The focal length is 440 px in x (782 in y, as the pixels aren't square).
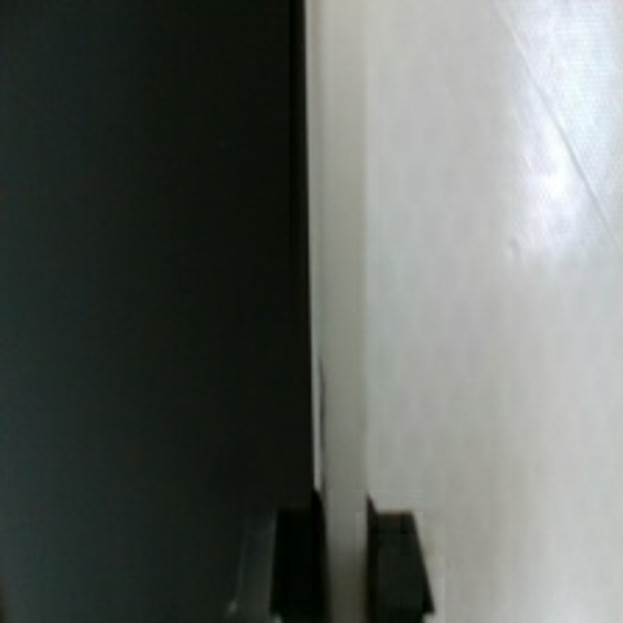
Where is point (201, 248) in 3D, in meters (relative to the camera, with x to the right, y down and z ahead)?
(-0.037, -0.011, 0.143)

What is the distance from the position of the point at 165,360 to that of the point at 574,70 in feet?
0.441

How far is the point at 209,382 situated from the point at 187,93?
0.179ft

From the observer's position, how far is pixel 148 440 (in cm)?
15.6

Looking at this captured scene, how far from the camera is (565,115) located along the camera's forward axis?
0.405 feet

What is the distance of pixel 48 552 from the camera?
16.3cm

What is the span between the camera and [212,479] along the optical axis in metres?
0.159

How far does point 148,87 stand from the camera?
0.438ft

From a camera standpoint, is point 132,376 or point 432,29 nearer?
point 432,29

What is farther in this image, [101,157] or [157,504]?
[157,504]

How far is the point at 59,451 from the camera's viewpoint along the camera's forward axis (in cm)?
15.5

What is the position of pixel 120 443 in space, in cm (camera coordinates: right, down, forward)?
(-6.9, 2.7, 15.5)

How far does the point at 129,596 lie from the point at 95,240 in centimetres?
7.8

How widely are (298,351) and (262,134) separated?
43mm

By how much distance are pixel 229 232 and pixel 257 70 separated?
3.0cm

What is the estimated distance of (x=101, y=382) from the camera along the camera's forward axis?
0.151 metres

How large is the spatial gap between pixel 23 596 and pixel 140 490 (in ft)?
0.177

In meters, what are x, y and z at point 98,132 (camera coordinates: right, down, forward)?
(-0.067, -0.030, 0.135)

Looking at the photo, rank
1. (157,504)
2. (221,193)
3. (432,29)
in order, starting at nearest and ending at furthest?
(432,29) < (221,193) < (157,504)

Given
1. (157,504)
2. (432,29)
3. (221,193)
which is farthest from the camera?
(157,504)

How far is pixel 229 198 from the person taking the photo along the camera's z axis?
5.52 inches

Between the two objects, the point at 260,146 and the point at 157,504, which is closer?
the point at 260,146

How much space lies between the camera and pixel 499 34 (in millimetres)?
119
